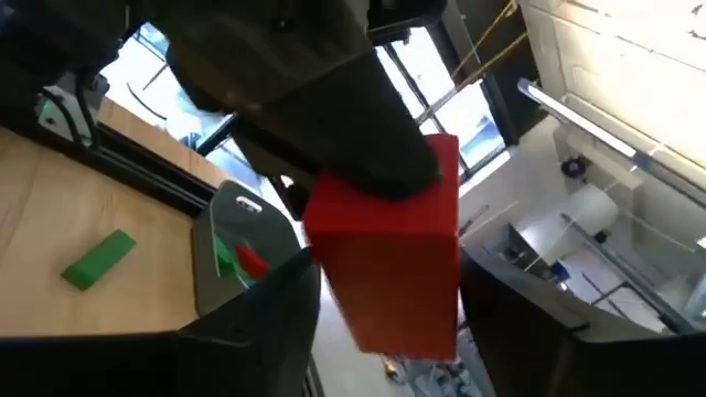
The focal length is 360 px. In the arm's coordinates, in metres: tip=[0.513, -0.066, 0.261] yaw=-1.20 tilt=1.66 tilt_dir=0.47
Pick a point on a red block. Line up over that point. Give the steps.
Red block: pixel (398, 248)
Where the gripper would land: (348, 297)
Error right in the picture ≈ -0.011 m (as if seen from straight overhead; perspective puts the point's pixel right of the landing spot)
Error up in the picture ≈ -0.024 m (as if seen from straight overhead; perspective puts the point's pixel above the landing spot)
Picture right, in the arm's axes = (cos(yaw), sin(yaw)) = (cos(-1.20), sin(-1.20)) = (0.362, -0.932)
Picture up, in the arm's axes = (-sin(yaw), cos(yaw)) = (0.932, 0.362)
Move = error right × picture right + error up × picture up = -0.011 × (0.362, -0.932) + (-0.024) × (0.932, 0.362) = (-0.026, 0.002) m
Target = tip + move = (0.513, -0.066) + (-0.026, 0.002) = (0.487, -0.064) m
Distance to move = √((-0.026)² + 0.002²) = 0.026 m
Lined up before the move (within 0.02 m)? 0.026 ≥ 0.02, so no
